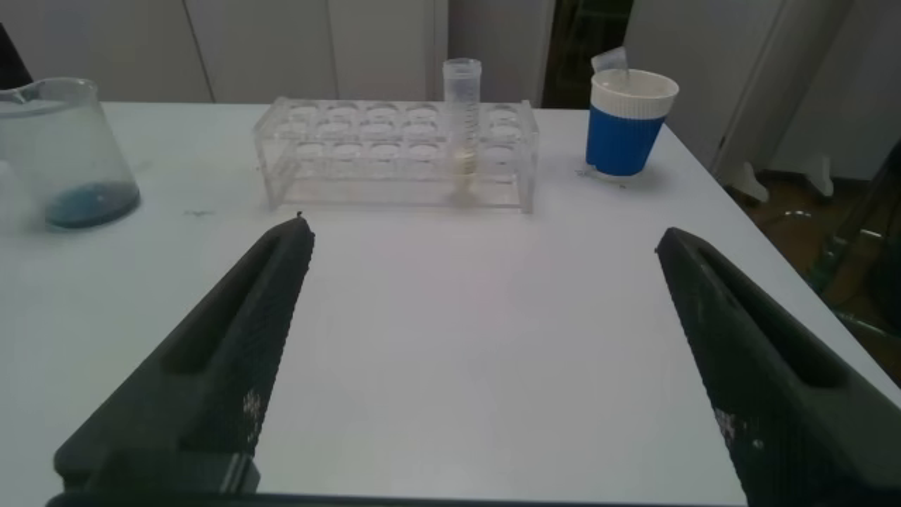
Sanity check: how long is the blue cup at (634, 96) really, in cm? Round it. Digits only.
10
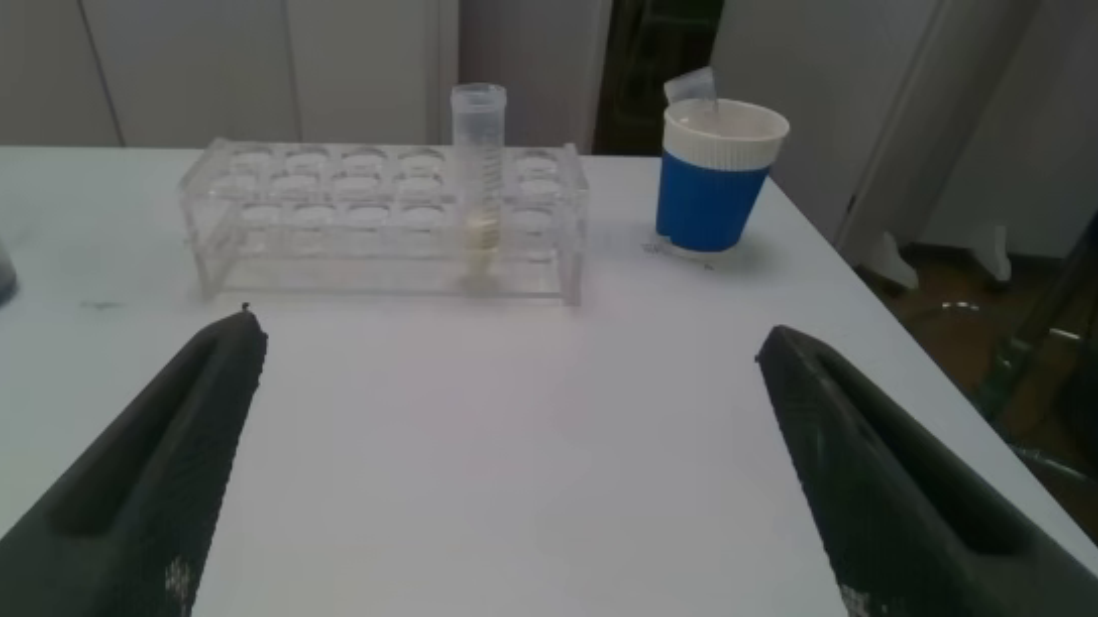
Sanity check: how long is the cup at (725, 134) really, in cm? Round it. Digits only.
10
